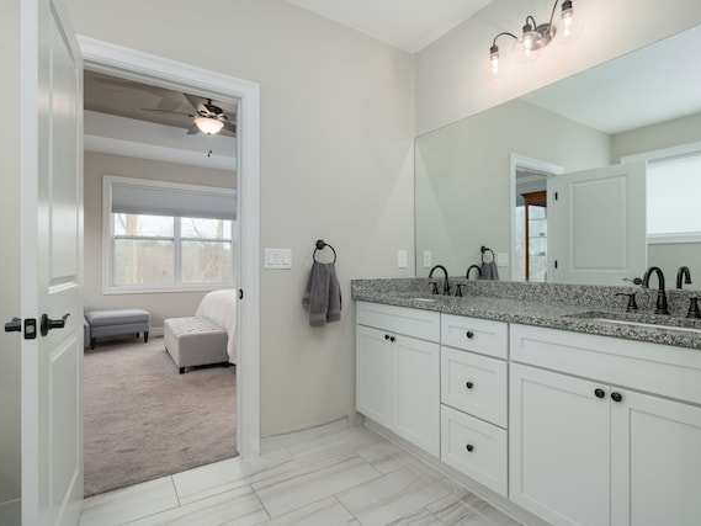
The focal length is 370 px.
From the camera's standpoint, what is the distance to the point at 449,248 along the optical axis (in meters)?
2.64

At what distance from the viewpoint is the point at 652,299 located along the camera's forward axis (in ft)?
5.13

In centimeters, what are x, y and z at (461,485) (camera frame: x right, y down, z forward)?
(55, 110, 179)

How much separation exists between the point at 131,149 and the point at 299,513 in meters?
5.11

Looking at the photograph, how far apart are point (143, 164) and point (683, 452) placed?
636cm

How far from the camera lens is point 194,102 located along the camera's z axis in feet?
11.2

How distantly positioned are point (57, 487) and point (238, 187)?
1503mm

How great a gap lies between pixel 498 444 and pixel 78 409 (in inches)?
73.0

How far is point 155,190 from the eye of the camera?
5643 millimetres

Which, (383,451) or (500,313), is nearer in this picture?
(500,313)

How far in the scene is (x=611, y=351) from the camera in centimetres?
121

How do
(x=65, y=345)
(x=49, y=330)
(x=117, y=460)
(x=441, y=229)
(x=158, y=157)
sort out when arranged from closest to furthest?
(x=49, y=330) → (x=65, y=345) → (x=117, y=460) → (x=441, y=229) → (x=158, y=157)

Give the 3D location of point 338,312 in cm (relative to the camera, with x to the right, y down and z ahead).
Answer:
(-7, 31, 228)

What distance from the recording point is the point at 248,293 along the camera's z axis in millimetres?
2098

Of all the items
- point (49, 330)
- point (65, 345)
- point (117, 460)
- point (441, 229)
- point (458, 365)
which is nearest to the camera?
point (49, 330)

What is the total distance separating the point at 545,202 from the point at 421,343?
106 cm

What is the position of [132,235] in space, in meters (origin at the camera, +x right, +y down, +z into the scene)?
(-3.26, -0.41, 5.60)

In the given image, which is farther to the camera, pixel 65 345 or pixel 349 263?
pixel 349 263

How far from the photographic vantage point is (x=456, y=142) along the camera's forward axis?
252 centimetres

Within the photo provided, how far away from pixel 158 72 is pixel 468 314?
1.93m

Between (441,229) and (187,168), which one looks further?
(187,168)

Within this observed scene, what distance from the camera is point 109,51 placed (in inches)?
68.9

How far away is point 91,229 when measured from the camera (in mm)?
5179
